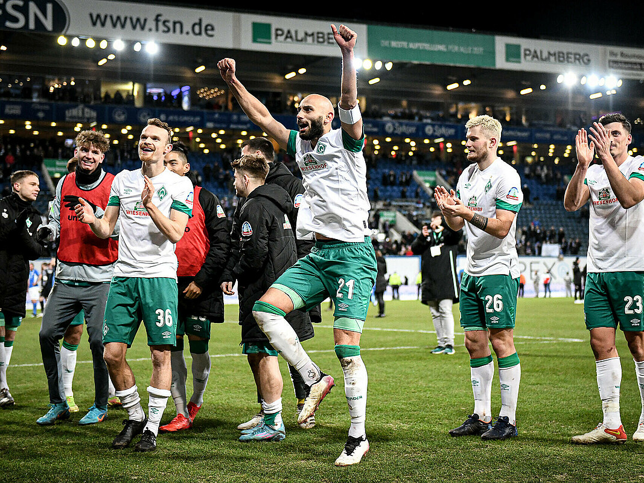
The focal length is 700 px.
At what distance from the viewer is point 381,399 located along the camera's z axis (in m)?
6.80

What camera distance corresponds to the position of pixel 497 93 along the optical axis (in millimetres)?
49640

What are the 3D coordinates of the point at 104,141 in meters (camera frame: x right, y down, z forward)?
(-1.88, -0.86, 6.01)

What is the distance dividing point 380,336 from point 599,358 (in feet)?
28.5

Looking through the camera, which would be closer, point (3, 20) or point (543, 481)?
point (543, 481)

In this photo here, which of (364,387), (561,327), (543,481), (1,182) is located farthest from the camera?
(1,182)

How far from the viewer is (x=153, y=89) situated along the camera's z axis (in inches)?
1658

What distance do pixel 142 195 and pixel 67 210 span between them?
1483mm

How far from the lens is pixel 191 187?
5.26 meters

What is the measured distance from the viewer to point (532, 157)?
52354 mm

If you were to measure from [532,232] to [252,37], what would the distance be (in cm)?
1901

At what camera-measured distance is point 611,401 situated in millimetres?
5025

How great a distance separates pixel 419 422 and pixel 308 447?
1169mm

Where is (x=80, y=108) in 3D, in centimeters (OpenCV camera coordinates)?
(-1233, -677, 3558)

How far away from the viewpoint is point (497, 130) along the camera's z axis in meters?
5.40

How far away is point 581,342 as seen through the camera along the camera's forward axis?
12.4 meters

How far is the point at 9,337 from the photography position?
7.12 meters

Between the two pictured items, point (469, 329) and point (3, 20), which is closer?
point (469, 329)

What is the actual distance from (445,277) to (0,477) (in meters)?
7.92

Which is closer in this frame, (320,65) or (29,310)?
(29,310)

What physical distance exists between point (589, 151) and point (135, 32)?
25.6m

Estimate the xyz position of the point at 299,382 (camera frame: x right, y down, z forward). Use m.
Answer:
(-0.20, 1.26, 6.22)

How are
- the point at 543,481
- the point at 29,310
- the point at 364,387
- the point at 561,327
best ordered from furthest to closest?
1. the point at 29,310
2. the point at 561,327
3. the point at 364,387
4. the point at 543,481
